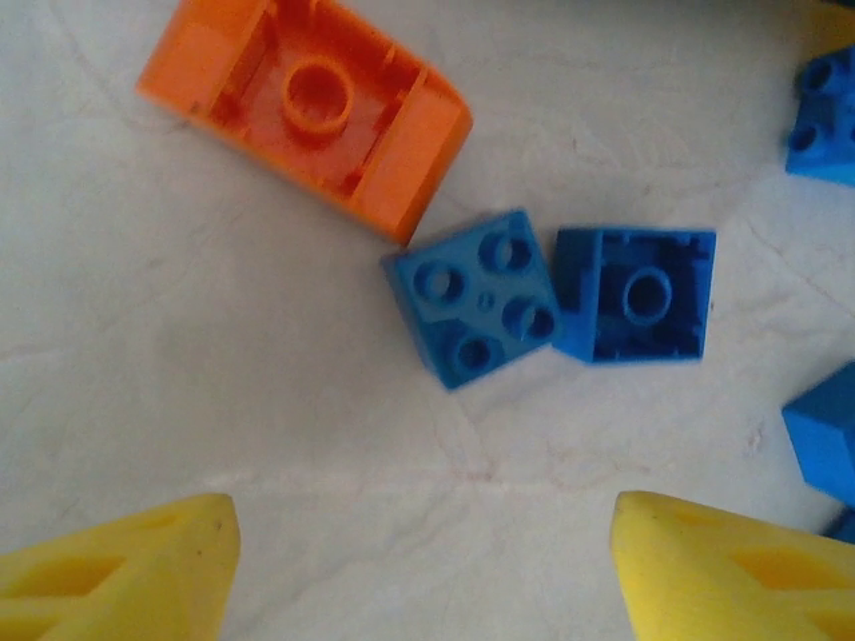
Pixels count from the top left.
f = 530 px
Out of reach or not: with a 0.07 m straight-line reach from the fingertips, is the studs-up blue brick seen at x=477, y=298 out of reach?
(A) Yes (B) No
Answer: B
Direction check: does moving the upturned blue brick seen at x=635, y=295 to the orange brick seen at x=314, y=108 mean going left or right in the image?
(A) right (B) left
Answer: B
in the photo, does the orange brick seen at x=314, y=108 have to go down or up to get to the upturned blue brick seen at x=635, y=295?
(A) up (B) down
Answer: B
